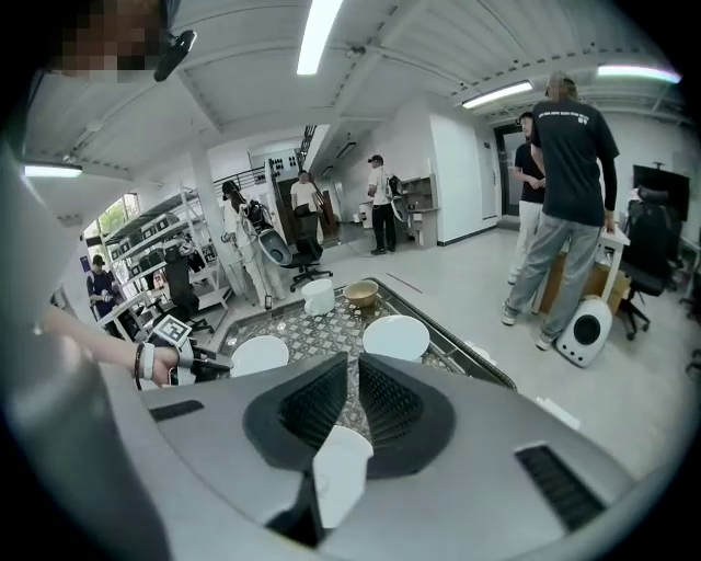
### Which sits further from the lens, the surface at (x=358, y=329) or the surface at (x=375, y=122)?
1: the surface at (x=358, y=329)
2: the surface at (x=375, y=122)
2

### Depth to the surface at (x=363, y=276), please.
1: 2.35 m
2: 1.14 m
1

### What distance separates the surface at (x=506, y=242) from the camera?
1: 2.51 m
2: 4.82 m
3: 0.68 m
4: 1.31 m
1

